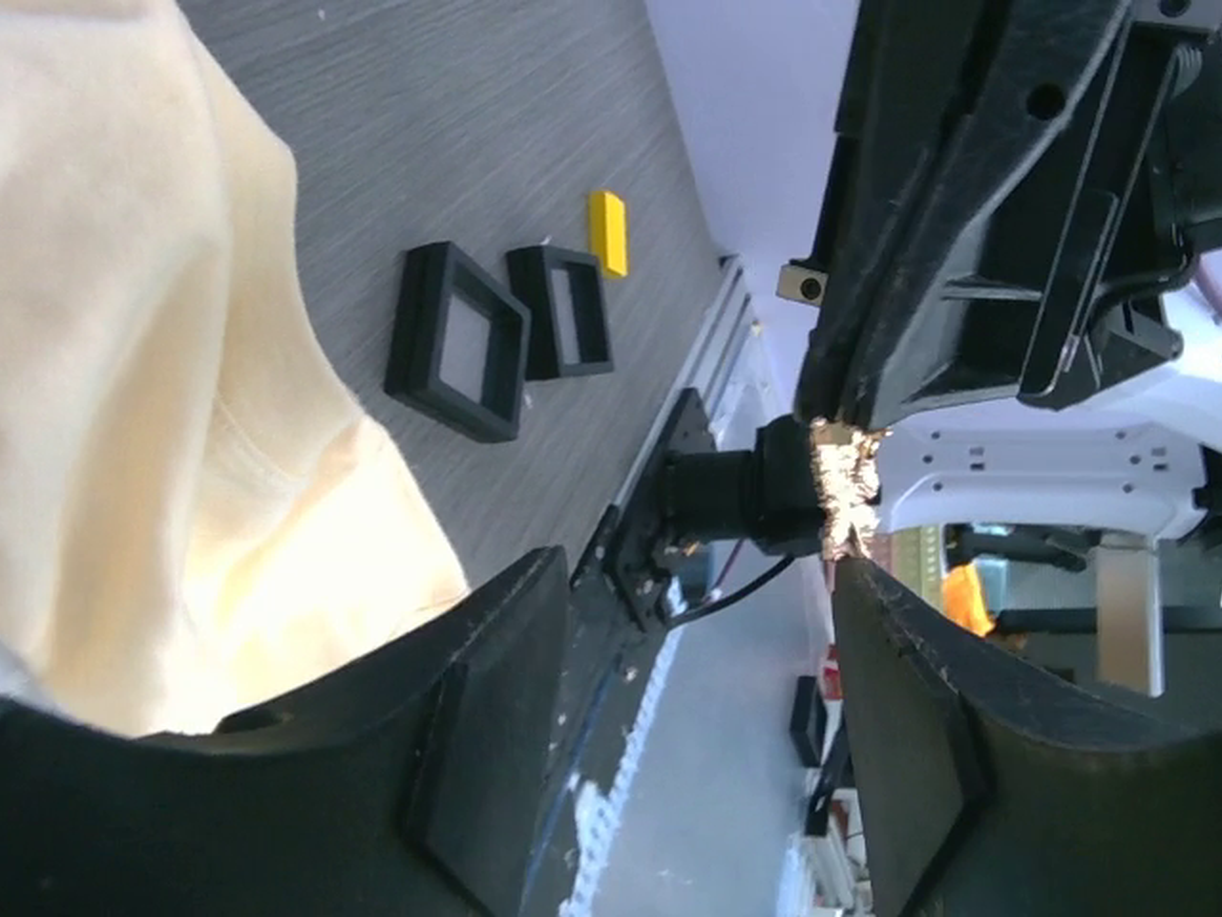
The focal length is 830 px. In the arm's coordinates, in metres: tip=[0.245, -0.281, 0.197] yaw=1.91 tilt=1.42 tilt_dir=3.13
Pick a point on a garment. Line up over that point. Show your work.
Garment: pixel (167, 514)
Going straight down, the gripper lands at: (61, 614)
Error right in the picture ≈ -0.027 m (as if seen from straight overhead; perspective puts the point's pixel right of the landing spot)
Error up in the picture ≈ 0.014 m
Picture right, in the arm's axes = (cos(yaw), sin(yaw)) = (cos(1.91), sin(1.91)) = (-0.333, 0.943)
Picture up, in the arm's axes = (-sin(yaw), cos(yaw)) = (-0.943, -0.333)
Move = error right × picture right + error up × picture up = -0.027 × (-0.333, 0.943) + 0.014 × (-0.943, -0.333) = (-0.004, -0.030) m
Goal = tip + move = (0.245, -0.281) + (-0.004, -0.030) = (0.241, -0.311) m
Length of the move = √((-0.004)² + (-0.030)²) = 0.030 m
Lined up to begin with (within 0.02 m)? 0.030 ≥ 0.02, so no
